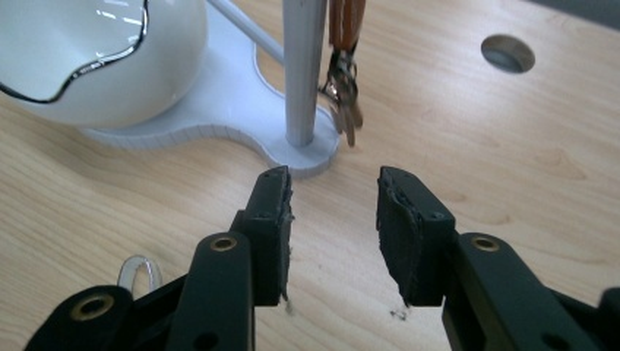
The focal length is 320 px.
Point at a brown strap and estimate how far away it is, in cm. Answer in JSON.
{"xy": [338, 25], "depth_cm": 14.4}
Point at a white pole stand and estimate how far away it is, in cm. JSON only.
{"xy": [233, 107], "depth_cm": 23.9}
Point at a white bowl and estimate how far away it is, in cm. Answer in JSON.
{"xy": [65, 63], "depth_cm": 22.8}
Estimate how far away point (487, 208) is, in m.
0.23
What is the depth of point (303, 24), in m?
0.14
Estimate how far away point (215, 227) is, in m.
0.21
